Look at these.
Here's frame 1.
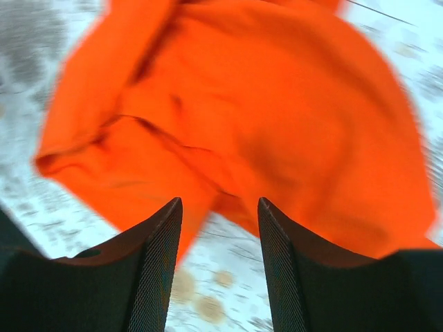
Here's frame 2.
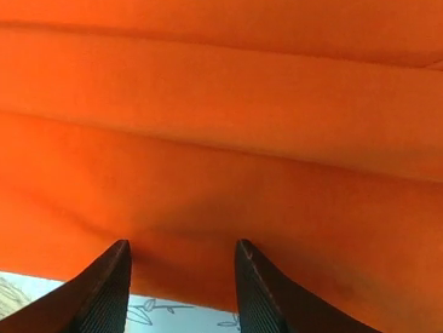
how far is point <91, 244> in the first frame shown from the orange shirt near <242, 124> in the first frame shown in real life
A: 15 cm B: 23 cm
B
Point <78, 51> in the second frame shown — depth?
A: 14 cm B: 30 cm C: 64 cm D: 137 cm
A
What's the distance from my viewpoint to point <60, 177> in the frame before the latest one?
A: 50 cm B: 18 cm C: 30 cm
C
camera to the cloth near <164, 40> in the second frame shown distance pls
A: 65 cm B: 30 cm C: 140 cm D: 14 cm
D
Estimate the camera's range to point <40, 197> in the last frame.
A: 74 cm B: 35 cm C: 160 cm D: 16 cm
D
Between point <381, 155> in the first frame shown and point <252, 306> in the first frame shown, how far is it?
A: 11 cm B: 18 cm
B
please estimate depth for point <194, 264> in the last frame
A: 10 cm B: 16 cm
B
